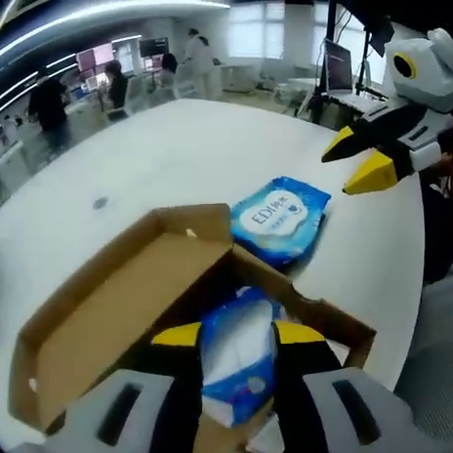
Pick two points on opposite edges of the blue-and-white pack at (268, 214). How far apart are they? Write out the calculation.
Real size ≈ 11.7 cm
Endpoints: (241, 201), (315, 237)
Size in the image = √((315 − 241)² + (237 − 201)²) = 82 px
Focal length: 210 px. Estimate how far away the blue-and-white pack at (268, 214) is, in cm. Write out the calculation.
Depth = focal length × real size / size in the image = 210 × 11.7 / 82 = 30.0 cm
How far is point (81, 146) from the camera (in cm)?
61.2
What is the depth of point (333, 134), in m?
0.587
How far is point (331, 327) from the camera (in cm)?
15.3
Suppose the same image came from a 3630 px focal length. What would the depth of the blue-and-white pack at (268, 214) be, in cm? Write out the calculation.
Depth = focal length × real size / size in the image = 3630 × 11.7 / 82 = 517.9 cm
